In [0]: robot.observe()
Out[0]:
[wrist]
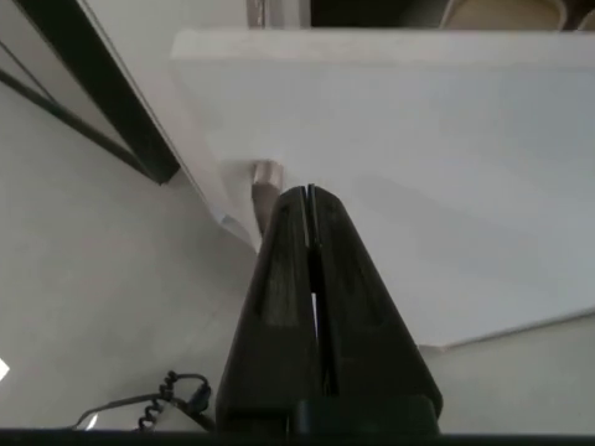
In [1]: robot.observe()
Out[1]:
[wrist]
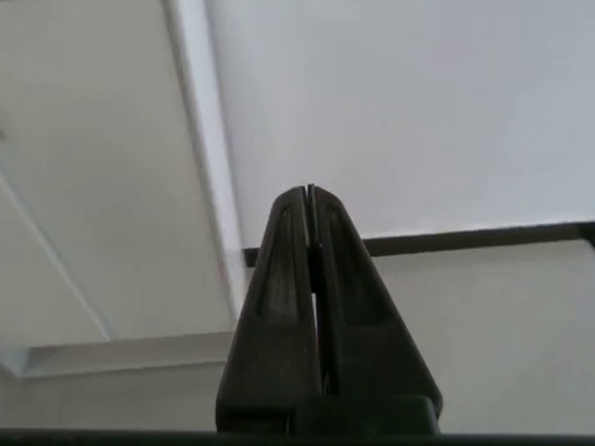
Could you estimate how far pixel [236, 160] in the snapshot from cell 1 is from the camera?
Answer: 35.8 inches
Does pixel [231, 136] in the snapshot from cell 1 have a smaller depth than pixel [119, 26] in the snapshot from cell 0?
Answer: No
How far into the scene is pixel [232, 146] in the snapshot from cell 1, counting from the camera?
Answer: 34.6 inches
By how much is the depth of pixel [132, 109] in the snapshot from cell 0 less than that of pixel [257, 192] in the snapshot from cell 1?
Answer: 6.6 inches
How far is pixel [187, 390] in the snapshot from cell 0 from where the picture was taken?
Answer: 34.4 inches
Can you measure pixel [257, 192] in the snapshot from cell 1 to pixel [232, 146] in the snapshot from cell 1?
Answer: 5.7 inches
